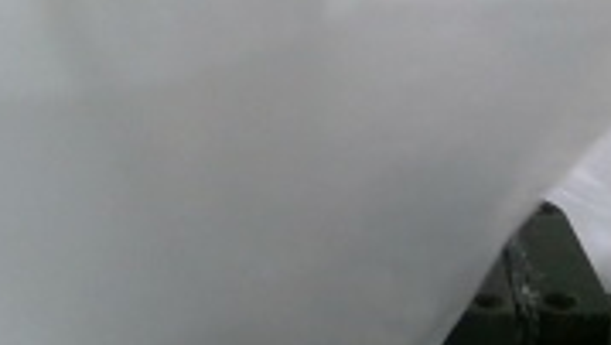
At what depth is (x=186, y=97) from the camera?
159 millimetres

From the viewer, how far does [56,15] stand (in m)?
0.164

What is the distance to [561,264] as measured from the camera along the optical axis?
8.7 cm

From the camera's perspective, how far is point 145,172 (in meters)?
0.158

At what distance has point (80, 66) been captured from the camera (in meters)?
0.162

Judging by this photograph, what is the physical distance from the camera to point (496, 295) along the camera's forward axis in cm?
8.5

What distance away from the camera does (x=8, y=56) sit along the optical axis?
6.44 inches
